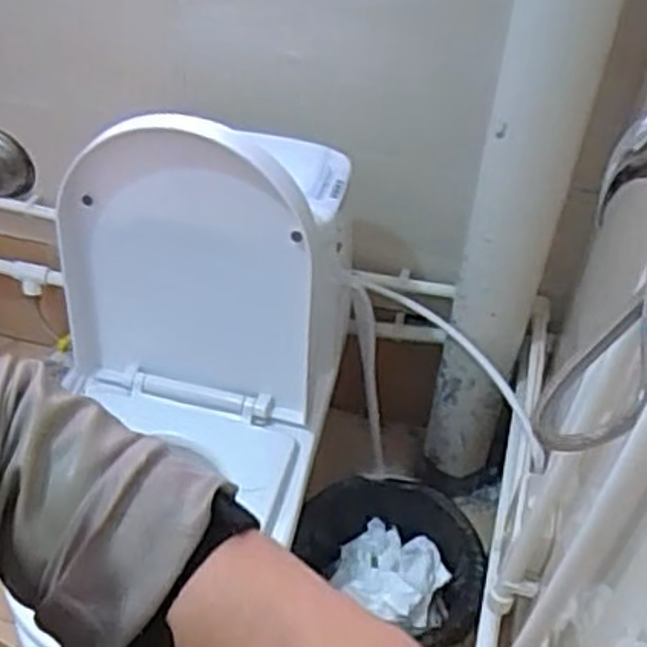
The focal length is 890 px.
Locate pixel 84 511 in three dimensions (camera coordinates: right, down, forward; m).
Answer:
(-0.095, 0.075, 0.346)

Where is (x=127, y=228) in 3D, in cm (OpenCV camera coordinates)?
(-24.9, -11.8, 111.8)

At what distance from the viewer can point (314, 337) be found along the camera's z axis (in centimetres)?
120.2

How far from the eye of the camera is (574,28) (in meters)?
1.019

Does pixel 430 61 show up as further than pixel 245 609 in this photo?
Yes

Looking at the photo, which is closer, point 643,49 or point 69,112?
point 643,49

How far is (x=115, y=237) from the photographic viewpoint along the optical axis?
1131mm

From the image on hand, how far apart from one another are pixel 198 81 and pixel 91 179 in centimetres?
31.5

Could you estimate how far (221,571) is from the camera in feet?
1.134

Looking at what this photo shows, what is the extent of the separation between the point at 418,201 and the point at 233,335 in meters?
0.381

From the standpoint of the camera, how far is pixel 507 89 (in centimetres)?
108.6

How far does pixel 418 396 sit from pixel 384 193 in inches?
16.85

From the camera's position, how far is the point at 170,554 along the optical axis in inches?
13.55

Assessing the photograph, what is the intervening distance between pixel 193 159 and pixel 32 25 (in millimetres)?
509

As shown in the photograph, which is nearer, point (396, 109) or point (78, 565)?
point (78, 565)

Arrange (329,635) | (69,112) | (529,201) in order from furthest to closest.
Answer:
(69,112)
(529,201)
(329,635)

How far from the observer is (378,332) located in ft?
4.994

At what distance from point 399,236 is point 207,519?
108.9 cm

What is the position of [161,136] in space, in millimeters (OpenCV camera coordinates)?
(-189, -213, 1025)

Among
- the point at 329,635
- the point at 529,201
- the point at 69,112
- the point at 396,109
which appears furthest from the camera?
the point at 69,112

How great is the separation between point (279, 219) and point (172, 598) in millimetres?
747

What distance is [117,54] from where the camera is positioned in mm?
1336

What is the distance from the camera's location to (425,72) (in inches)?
48.76
